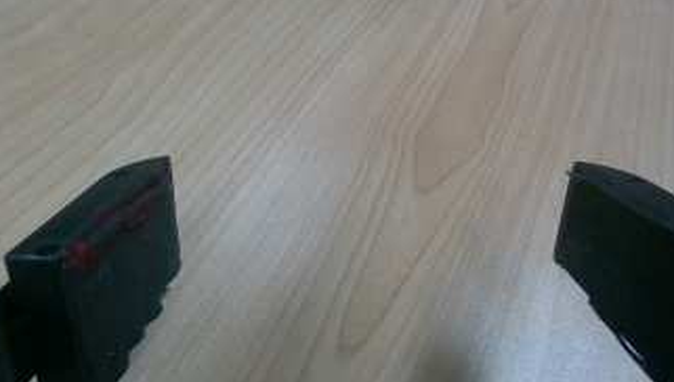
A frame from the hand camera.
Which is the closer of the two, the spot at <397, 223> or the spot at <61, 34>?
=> The spot at <397, 223>.
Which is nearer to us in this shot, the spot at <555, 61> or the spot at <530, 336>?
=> The spot at <530, 336>.
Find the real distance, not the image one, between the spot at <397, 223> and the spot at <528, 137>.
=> 0.065 m.
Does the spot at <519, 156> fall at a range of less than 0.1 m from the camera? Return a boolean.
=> False
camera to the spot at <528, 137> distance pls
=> 0.171 m.
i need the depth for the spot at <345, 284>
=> 0.133 m.
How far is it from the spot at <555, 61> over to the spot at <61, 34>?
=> 0.223 m.
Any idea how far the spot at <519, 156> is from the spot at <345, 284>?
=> 0.081 m.
